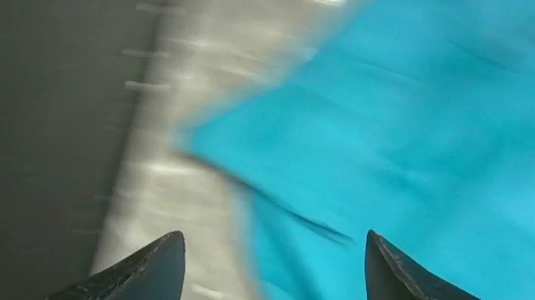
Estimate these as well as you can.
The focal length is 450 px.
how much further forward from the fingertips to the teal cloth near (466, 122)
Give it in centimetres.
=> Estimated 19.9 centimetres.
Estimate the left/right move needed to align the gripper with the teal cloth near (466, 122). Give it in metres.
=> 0.151 metres to the right, roughly.
